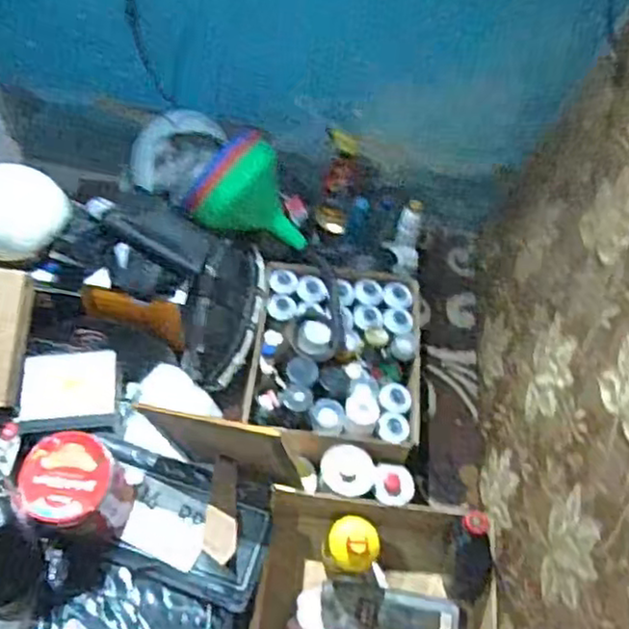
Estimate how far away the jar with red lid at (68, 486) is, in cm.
118.8
